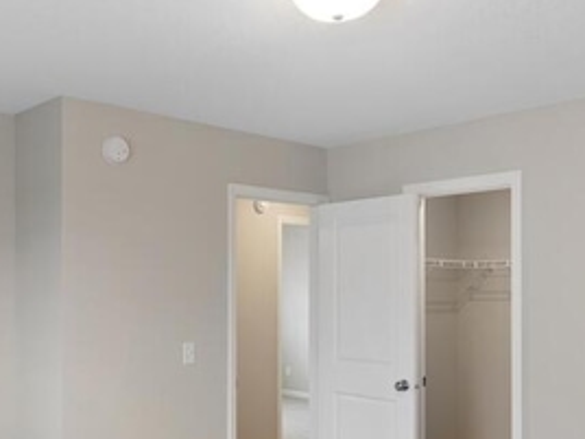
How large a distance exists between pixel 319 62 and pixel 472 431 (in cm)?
387

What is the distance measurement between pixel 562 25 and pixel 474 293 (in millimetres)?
3519

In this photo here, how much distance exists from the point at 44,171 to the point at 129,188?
1.46 ft

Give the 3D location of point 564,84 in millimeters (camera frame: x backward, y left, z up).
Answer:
(-3661, -1228, 592)

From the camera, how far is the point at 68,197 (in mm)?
3573

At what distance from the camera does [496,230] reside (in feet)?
19.9

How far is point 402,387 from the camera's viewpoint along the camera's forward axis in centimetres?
425

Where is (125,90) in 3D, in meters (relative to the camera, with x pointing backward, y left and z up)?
(-3.56, 0.81, 0.61)

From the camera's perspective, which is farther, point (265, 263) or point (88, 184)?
point (265, 263)

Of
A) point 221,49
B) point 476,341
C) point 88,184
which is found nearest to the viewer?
point 221,49

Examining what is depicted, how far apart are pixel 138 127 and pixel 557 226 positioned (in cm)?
222

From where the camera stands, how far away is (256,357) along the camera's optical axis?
6190 mm

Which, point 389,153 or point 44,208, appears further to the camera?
point 389,153

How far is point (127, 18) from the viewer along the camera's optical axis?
269 cm

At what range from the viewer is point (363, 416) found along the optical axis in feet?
14.6

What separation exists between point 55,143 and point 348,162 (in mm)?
2019

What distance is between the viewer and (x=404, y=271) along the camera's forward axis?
4352mm

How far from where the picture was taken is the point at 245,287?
245 inches

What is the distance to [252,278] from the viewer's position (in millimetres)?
6288

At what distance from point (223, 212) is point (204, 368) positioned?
92 cm

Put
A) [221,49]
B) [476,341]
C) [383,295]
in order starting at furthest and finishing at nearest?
[476,341] > [383,295] > [221,49]

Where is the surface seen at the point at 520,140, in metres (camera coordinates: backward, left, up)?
(-4.11, -1.18, 0.38)

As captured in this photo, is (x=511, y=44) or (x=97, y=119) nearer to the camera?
(x=511, y=44)
